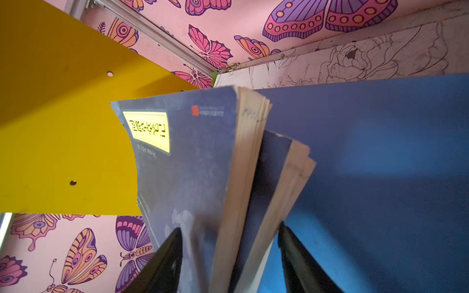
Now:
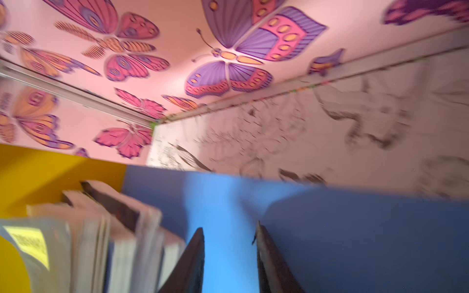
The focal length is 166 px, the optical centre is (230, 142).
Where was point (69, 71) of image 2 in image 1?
[153, 3]
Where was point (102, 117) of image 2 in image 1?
[171, 58]
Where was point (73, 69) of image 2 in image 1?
[157, 0]
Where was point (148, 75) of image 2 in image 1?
[229, 6]
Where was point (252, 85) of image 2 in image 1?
[358, 20]
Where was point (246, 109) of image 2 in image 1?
[342, 51]
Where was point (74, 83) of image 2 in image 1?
[153, 18]
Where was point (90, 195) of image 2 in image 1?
hidden
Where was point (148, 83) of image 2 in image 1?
[225, 18]
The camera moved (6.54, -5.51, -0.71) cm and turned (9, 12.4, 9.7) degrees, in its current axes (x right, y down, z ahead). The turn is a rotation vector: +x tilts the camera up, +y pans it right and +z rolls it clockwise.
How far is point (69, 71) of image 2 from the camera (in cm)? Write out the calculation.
Match in image 1: (153, 3)
Lens distortion: small, but non-square pixels can throw off triangulation
Estimated depth: about 39.8 cm
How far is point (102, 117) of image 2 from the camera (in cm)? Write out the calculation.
Match in image 1: (171, 58)
Lens distortion: small, but non-square pixels can throw off triangulation
Estimated depth: about 54.4 cm
